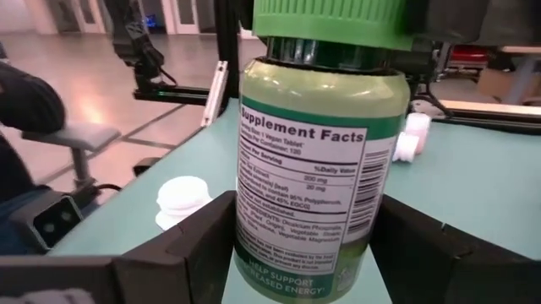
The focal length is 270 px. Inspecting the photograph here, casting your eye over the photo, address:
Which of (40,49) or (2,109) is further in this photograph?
(40,49)

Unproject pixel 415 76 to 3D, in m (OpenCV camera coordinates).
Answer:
(0.268, -0.143, 0.507)

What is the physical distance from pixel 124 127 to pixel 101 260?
2650 millimetres

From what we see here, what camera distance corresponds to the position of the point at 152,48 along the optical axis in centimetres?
64.2

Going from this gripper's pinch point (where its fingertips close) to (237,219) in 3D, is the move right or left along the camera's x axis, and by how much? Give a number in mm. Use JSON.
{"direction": "left", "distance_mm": 22}

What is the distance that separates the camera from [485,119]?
0.514 m

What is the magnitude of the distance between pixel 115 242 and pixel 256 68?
29.4 centimetres

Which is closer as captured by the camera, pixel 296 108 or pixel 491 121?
pixel 296 108

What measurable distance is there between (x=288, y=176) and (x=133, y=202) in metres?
0.329

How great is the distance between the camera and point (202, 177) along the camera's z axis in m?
0.388

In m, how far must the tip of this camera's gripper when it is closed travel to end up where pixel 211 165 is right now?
0.323

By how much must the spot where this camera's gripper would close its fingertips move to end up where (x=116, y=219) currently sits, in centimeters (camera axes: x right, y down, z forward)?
(-19.2, 5.9, 20.8)

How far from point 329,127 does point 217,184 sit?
326 mm

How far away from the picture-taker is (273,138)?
0.070 meters

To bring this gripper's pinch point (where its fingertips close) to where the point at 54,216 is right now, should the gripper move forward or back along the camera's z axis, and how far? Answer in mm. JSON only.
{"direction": "forward", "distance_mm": 163}

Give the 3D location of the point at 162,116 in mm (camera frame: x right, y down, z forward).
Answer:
(-1015, -338, 2548)

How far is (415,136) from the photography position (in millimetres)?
402

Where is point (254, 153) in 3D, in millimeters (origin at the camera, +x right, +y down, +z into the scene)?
(-5, 0, 75)

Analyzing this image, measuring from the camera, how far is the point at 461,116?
0.531m

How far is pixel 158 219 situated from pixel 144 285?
0.684 feet

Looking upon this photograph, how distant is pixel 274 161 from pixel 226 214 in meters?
0.027

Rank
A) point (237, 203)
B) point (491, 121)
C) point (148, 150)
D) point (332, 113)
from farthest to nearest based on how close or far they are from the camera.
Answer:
point (148, 150) → point (491, 121) → point (237, 203) → point (332, 113)

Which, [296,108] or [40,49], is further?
[40,49]

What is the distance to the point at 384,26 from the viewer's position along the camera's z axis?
0.061 m

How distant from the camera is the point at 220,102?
582mm

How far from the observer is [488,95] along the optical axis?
9.261ft

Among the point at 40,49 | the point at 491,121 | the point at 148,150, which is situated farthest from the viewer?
the point at 40,49
